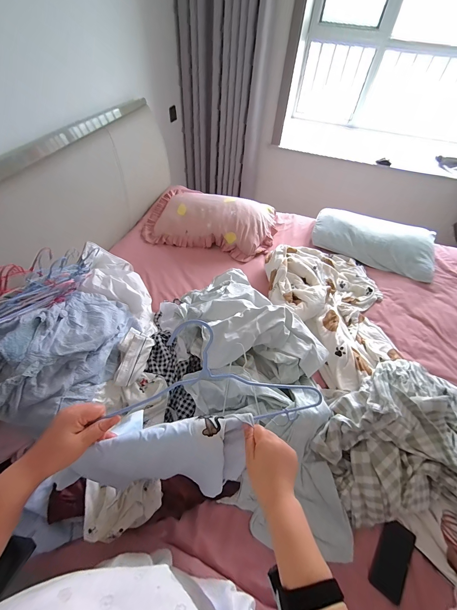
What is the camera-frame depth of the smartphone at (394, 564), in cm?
68.7
